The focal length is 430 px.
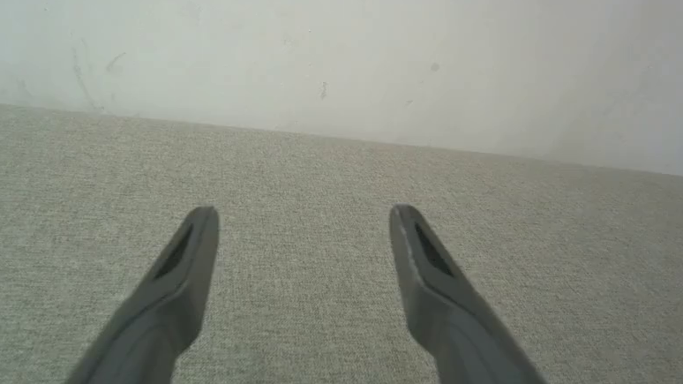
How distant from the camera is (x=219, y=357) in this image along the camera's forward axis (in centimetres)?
17.5

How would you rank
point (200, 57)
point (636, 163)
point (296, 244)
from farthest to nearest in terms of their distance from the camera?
point (636, 163) → point (200, 57) → point (296, 244)

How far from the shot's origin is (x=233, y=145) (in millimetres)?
328

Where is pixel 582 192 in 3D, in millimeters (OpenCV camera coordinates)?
(207, 0, 384)

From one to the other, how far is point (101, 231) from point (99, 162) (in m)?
0.072

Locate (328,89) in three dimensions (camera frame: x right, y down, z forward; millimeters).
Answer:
(-16, -118, 496)

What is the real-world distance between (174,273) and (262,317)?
119mm

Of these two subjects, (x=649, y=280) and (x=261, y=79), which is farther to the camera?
(x=261, y=79)

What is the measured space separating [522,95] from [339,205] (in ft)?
1.234

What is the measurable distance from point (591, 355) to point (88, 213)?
0.867 ft

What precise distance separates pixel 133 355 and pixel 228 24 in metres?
0.422

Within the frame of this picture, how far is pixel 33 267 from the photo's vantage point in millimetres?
188

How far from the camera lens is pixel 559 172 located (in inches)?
16.28

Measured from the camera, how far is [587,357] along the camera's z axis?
220mm

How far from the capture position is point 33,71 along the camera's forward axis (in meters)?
0.422

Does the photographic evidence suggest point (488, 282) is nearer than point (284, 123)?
Yes

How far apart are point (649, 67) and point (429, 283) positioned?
63.2cm

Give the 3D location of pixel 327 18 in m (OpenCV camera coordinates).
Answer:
(-0.015, -0.183, 0.444)

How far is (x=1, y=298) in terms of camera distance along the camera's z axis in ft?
0.564

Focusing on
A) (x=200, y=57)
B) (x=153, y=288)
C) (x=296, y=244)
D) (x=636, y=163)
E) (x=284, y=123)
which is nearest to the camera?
(x=153, y=288)

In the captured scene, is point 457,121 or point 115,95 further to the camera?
point 457,121

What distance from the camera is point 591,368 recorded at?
21.5cm

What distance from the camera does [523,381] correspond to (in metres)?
0.064
